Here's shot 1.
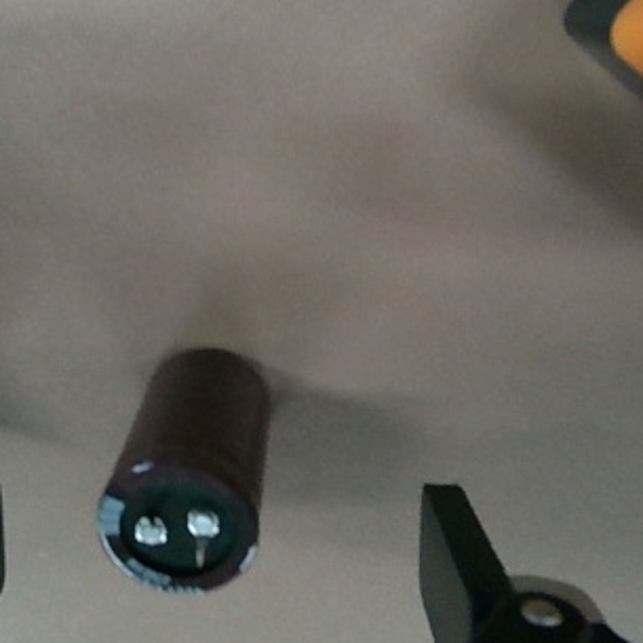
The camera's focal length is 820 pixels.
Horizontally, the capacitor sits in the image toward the left.
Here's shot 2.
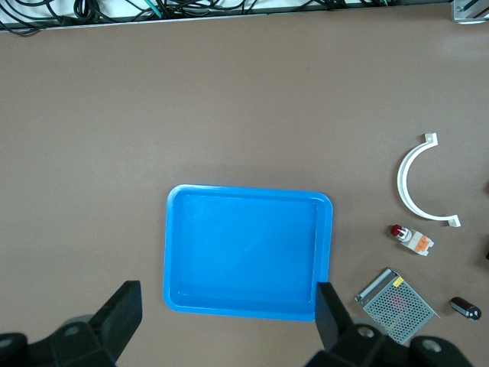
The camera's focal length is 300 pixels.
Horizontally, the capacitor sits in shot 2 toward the right.
